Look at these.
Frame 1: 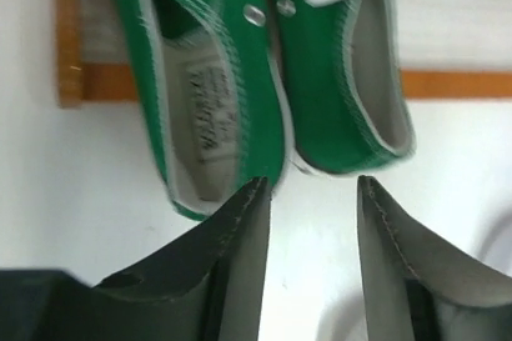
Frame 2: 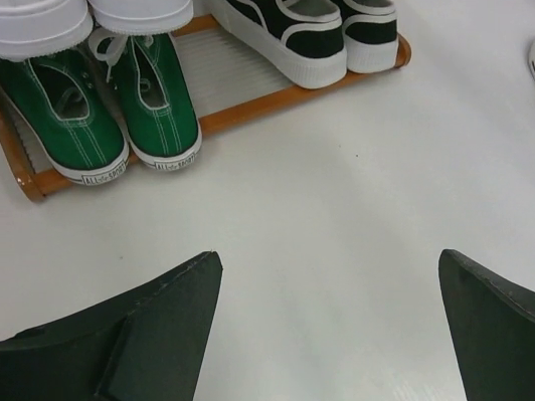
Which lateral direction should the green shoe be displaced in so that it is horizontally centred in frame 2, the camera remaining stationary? right
